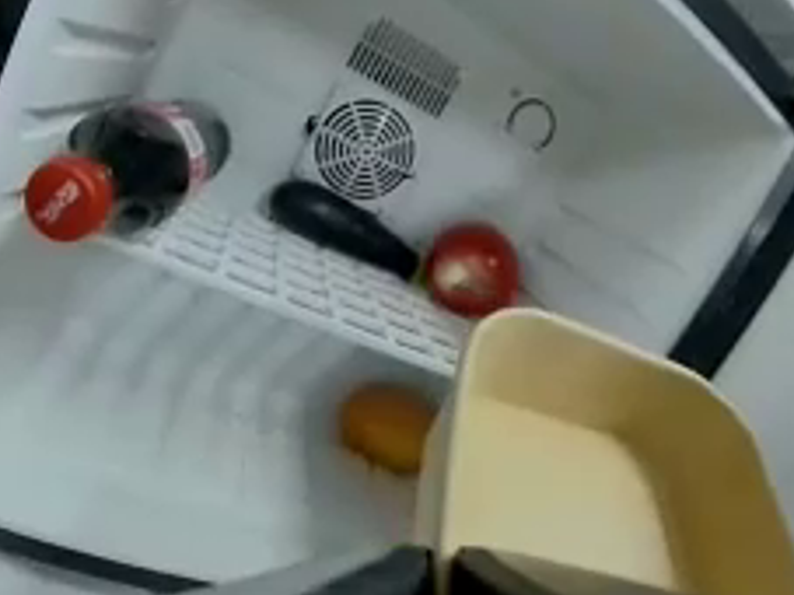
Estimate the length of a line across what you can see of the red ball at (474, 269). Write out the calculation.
Actual span ~ 8.0 cm
Opposite edges: (424, 269), (519, 269)
Apparent span = 519 - 424 = 95 px
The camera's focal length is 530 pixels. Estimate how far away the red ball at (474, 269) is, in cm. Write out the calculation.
Depth = focal length * actual span / apparent span = 530 * 8.0 / 95 = 44.6 cm
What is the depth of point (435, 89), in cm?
42.1
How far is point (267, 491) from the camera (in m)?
0.39
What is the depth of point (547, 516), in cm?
15.5
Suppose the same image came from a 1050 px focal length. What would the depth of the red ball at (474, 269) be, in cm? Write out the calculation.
Depth = focal length * actual span / apparent span = 1050 * 8.0 / 95 = 88.4 cm
